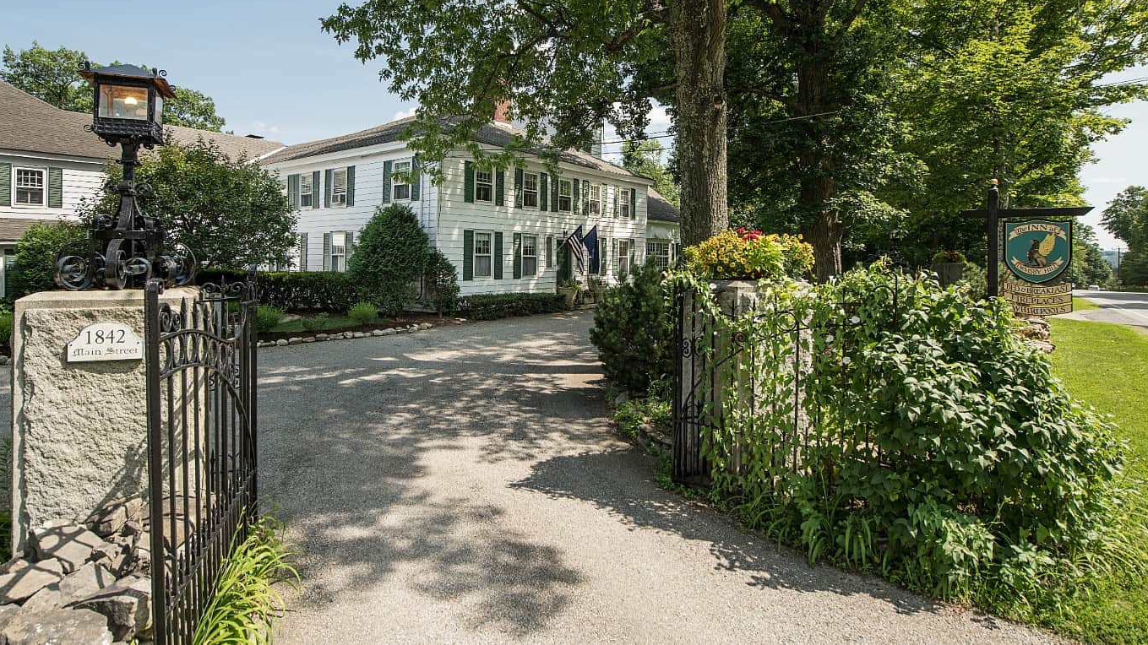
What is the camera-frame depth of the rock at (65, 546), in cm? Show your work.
Edge pixels: (34, 543), (104, 543)
Physical size across the line of sight ≈ 33.0 cm
Size in the image = 104 − 34 = 70 px
Focal length ≈ 610 px
Distance from the camera = focal length × physical size ÷ size in the image = 610 × 33.0 ÷ 70 = 287.6 cm
